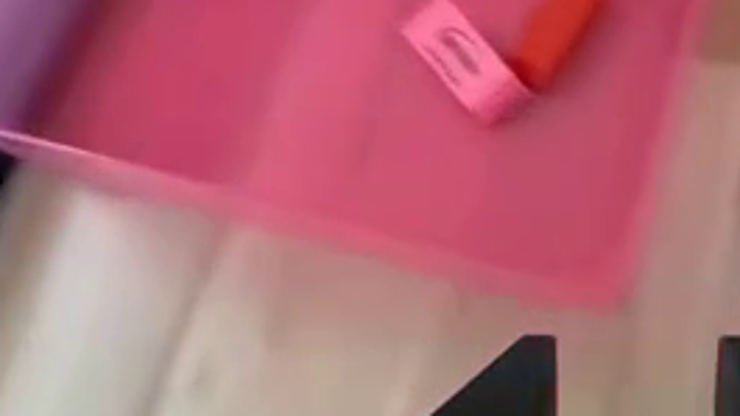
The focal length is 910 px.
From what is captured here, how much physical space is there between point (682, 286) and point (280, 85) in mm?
175

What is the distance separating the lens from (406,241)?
0.321m

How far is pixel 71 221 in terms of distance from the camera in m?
0.378

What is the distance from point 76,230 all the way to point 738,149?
0.250 m

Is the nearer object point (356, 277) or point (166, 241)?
point (356, 277)

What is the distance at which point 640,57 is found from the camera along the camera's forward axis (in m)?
0.324

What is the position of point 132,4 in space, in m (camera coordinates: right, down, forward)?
(-0.095, -0.084, 0.405)

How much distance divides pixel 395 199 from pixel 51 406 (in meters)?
0.142

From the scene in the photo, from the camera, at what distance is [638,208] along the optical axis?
30.4 centimetres

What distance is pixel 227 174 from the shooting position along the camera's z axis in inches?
14.26

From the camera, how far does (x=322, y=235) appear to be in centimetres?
33.4

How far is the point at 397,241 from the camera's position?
12.53 inches

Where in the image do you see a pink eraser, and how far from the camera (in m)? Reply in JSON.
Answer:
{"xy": [459, 57], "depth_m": 0.338}

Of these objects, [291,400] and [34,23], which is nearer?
[291,400]

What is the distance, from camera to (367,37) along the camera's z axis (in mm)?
365

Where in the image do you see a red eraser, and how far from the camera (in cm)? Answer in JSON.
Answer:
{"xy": [559, 18], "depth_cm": 33.1}

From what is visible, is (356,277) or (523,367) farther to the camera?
(356,277)

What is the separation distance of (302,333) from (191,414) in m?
0.047

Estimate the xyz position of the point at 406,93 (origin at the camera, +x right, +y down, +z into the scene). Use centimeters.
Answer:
(1.5, -4.3, 35.0)
